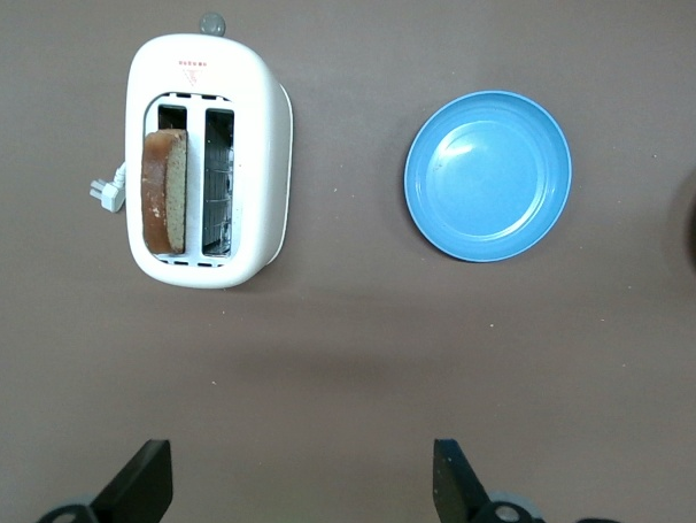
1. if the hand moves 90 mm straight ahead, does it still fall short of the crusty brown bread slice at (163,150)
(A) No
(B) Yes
(B)
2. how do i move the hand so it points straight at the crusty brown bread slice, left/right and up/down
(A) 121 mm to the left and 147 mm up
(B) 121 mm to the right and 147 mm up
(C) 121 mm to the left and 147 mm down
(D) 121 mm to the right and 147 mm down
(A)
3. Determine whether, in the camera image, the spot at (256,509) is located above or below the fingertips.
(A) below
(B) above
(A)
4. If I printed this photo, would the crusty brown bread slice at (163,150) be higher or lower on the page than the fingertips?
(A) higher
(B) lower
(A)
